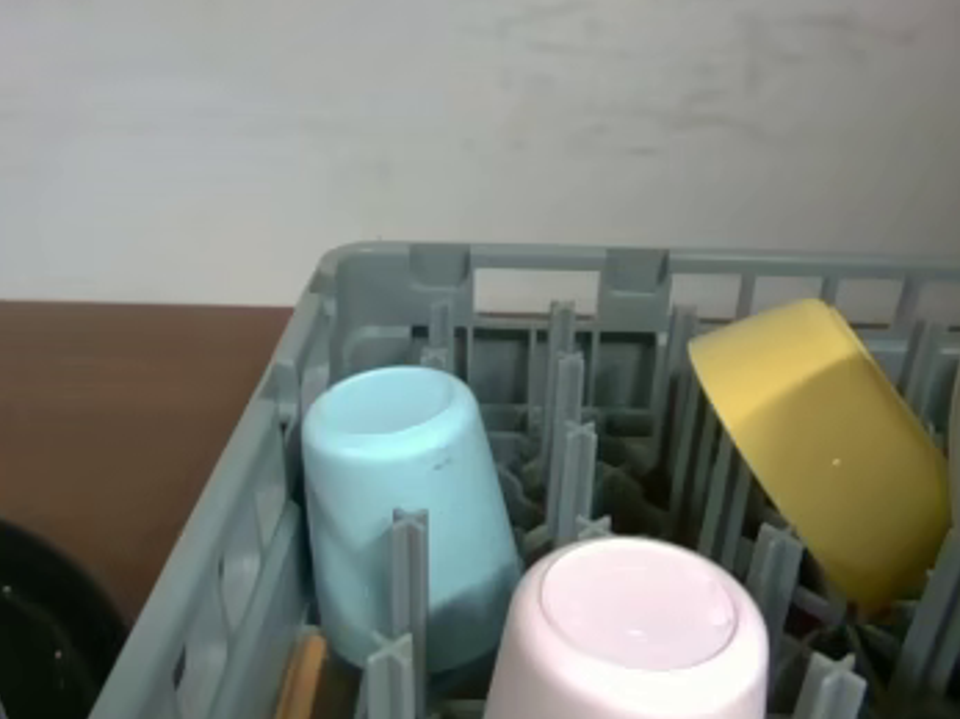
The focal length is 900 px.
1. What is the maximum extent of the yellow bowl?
I'd guess 10.0 centimetres.
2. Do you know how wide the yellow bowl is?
I'd say 4.9 centimetres.
